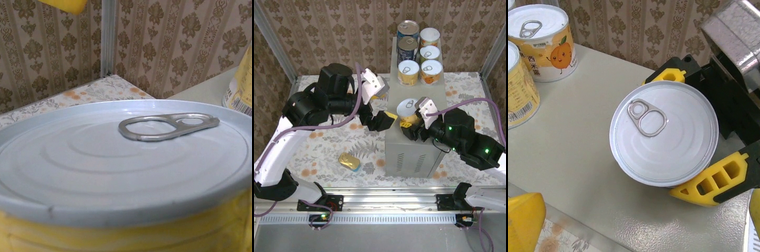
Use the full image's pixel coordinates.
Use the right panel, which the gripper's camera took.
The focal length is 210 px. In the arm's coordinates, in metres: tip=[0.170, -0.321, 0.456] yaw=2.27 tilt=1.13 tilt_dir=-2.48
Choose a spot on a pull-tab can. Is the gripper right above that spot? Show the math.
Pull-tab can: at (657, 152)
Going straight down, the gripper lands at: (640, 239)
Gap right in the picture ≈ 0.010 m
Gap up in the picture ≈ 0.041 m
Picture right, in the arm's axes = (cos(yaw), sin(yaw)) = (cos(2.27), sin(2.27)) = (-0.644, 0.765)
Picture up, in the arm's axes = (-sin(yaw), cos(yaw)) = (-0.765, -0.644)
Move = gap right · picture right + gap up · picture up = 0.010 · (-0.644, 0.765) + 0.041 · (-0.765, -0.644) = (-0.038, -0.019) m
New position = tip + move = (0.170, -0.321) + (-0.038, -0.019) = (0.132, -0.340) m
Distance to move = √((-0.038)² + (-0.019)²) = 0.042 m
Lined up (within 0.02 m)? 0.042 ≥ 0.02, so no
